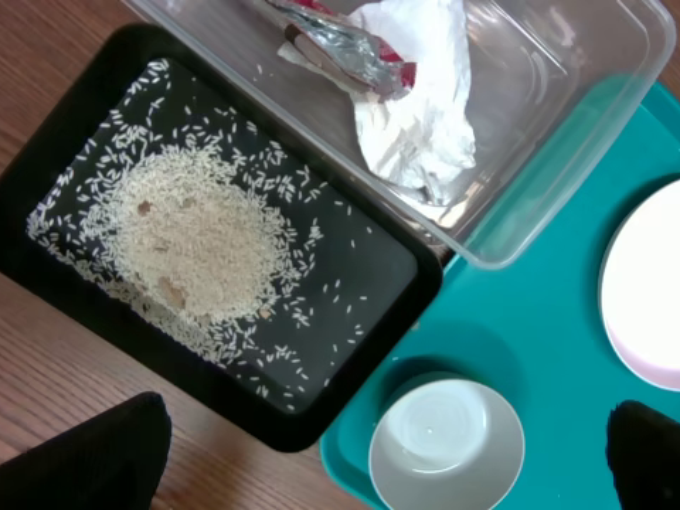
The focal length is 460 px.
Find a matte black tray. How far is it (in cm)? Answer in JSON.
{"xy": [286, 427], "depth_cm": 37.1}
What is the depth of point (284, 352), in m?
0.36
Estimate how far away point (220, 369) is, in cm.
35.9
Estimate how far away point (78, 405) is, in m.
0.35
